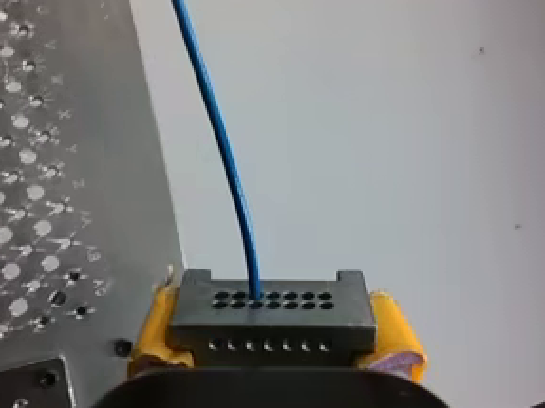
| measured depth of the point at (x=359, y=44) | 113.6 centimetres |
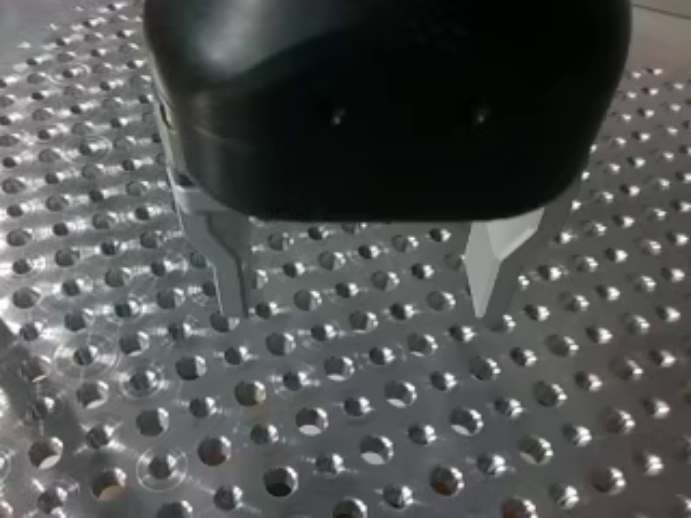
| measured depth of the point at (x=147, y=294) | 21.1 centimetres |
